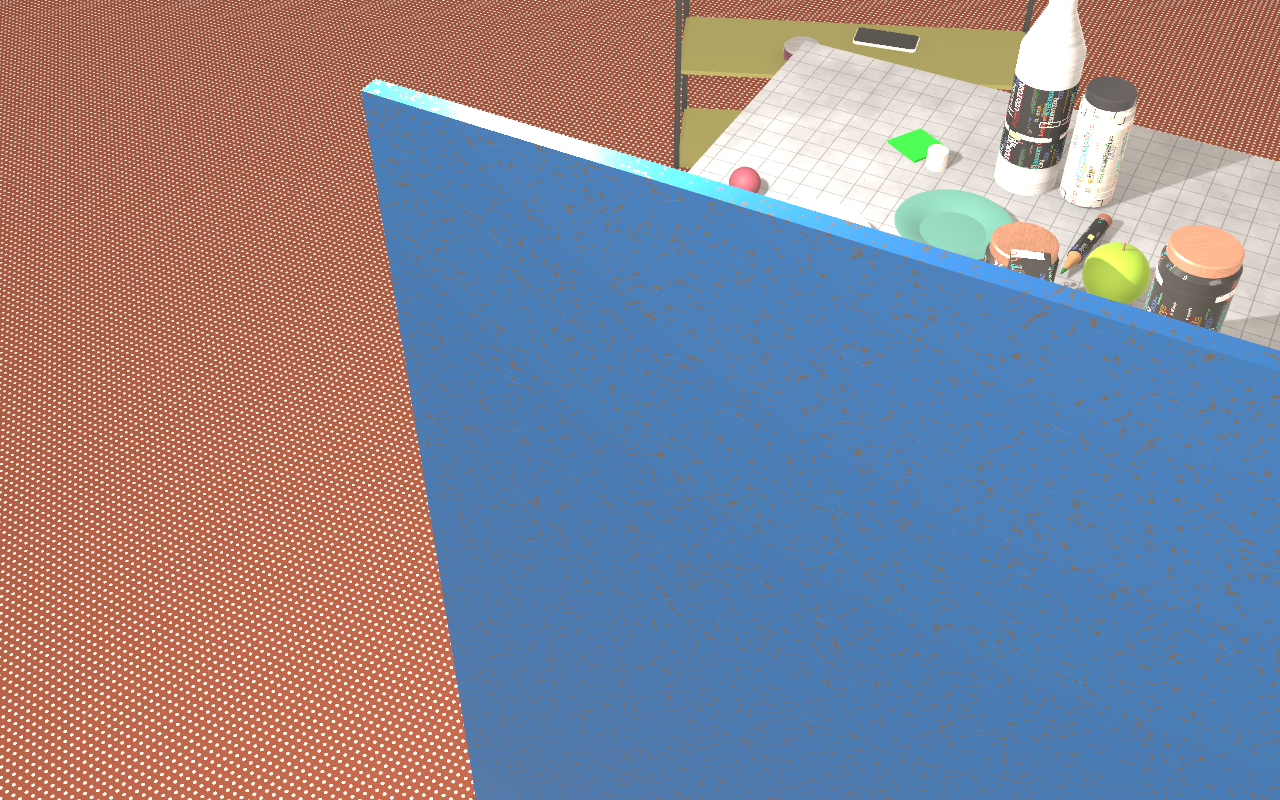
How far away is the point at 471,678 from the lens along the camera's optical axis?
1.677 m

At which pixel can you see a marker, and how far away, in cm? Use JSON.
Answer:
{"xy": [1087, 241], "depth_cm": 165.5}

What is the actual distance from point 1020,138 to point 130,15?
3023mm

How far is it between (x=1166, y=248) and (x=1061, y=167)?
375 mm

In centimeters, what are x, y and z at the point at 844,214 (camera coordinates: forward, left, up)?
(168.9, -24.7, 22.4)

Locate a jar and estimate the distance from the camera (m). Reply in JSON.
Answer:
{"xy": [1197, 276], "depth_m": 1.423}

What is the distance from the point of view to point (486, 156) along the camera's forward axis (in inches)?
43.82

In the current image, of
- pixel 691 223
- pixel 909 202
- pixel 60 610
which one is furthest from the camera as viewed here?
pixel 60 610

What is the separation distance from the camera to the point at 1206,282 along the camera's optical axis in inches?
55.96

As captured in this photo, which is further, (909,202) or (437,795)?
(437,795)

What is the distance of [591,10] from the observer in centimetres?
394.4

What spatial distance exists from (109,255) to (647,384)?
230.8 cm

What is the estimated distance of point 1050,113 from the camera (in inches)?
65.79

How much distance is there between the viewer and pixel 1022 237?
4.889 ft

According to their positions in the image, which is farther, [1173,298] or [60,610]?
[60,610]

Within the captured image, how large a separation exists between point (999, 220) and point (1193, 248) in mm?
300

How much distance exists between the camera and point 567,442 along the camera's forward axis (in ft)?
4.249

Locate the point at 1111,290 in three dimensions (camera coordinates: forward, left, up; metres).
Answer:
(1.558, -0.525, 0.122)

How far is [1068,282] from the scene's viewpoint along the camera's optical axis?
1620mm
